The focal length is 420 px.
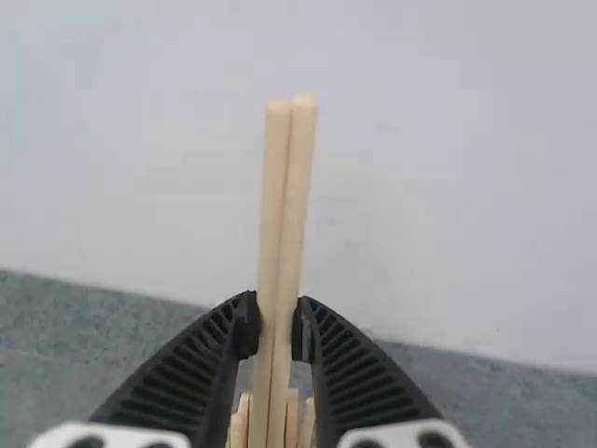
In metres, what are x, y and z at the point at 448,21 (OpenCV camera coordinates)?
(0.099, -0.143, 0.298)

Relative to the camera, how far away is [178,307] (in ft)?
1.440

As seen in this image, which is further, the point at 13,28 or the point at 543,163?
the point at 543,163

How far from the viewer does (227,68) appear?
1.035 feet

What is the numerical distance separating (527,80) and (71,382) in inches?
17.20

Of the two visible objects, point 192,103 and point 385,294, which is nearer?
point 192,103

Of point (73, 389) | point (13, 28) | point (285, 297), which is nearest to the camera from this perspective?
point (285, 297)

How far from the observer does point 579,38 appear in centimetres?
30.4

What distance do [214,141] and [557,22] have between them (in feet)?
0.882

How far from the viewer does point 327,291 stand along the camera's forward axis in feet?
1.448

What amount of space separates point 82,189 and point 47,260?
0.101 meters

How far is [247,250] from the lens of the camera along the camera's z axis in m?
0.411

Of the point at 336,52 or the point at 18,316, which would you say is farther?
the point at 18,316

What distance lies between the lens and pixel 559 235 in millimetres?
395

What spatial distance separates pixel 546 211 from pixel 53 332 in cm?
45.9

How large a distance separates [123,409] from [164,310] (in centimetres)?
37.5

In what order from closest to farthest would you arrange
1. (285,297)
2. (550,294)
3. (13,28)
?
(285,297) < (13,28) < (550,294)

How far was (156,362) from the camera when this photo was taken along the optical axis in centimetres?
9.1

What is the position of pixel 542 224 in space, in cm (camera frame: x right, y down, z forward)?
(21.5, 0.0, 38.9)

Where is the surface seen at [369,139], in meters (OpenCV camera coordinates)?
(0.051, -0.069, 0.344)

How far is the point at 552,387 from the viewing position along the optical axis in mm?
482

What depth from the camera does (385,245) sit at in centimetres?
40.3

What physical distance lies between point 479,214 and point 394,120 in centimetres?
12.2
